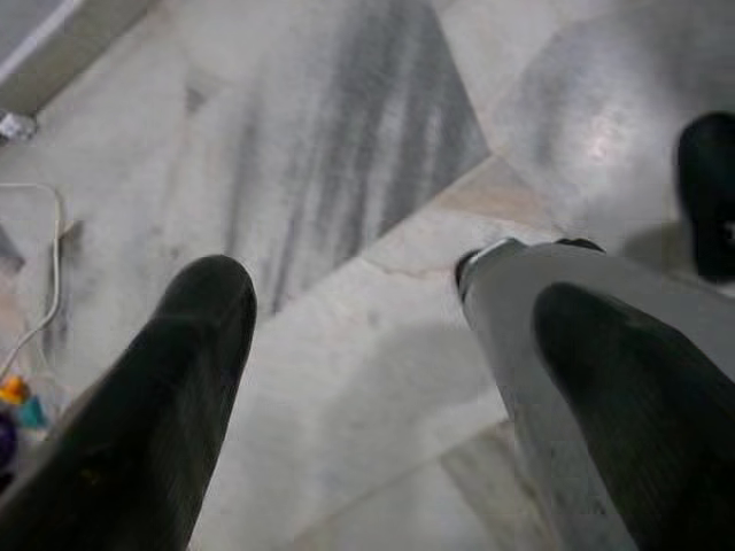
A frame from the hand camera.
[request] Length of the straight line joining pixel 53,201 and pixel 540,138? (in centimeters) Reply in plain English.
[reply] Pixel 540,138 lies at a distance from pixel 53,201 of about 75.8 cm.
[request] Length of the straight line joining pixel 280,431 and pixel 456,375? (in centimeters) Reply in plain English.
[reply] Pixel 456,375 lies at a distance from pixel 280,431 of about 26.7 cm.
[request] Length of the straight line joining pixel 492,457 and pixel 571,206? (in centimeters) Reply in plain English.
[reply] Pixel 571,206 lies at a distance from pixel 492,457 of about 33.8 cm.
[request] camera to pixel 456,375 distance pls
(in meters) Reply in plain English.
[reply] The estimated depth of pixel 456,375 from the camera is 0.614 m.
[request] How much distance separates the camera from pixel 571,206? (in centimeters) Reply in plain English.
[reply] Looking through the camera, pixel 571,206 is about 57.2 cm away.
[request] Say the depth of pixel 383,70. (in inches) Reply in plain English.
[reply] Looking through the camera, pixel 383,70 is about 24.4 in away.
